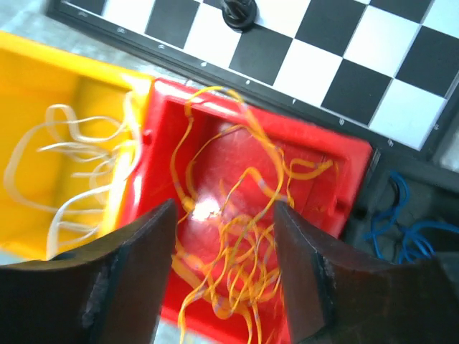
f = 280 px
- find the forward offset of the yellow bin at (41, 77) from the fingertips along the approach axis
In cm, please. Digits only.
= 10
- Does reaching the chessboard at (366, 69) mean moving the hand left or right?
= right
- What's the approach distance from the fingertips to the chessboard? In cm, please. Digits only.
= 9
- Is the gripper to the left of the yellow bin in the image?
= no
